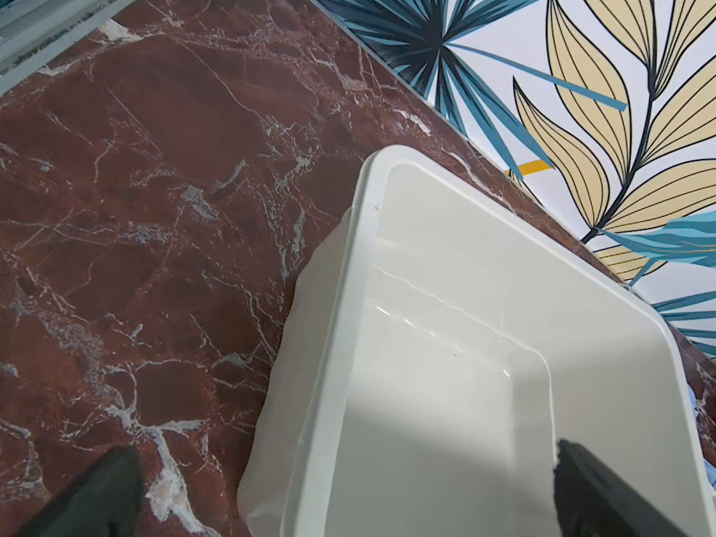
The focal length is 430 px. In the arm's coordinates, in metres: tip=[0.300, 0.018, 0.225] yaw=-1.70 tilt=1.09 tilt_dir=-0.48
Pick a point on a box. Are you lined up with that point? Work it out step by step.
Box: pixel (461, 249)
Where the gripper would land if lowered vertically: (141, 475)
Offset right in the image ≈ 0.162 m
Offset up in the image ≈ 0.130 m
Image right, in the arm's axes = (cos(yaw), sin(yaw)) = (cos(-1.70), sin(-1.70)) = (-0.129, -0.992)
Image up, in the arm's axes = (-sin(yaw), cos(yaw)) = (0.992, -0.129)
Move = offset right × image right + offset up × image up = 0.162 × (-0.129, -0.992) + 0.130 × (0.992, -0.129) = (0.108, -0.177) m
New position = tip + move = (0.300, 0.018) + (0.108, -0.177) = (0.408, -0.159) m
Length of the move = √(0.108² + (-0.177)²) = 0.207 m
Lined up (within 0.02 m)? 0.207 ≥ 0.02, so no
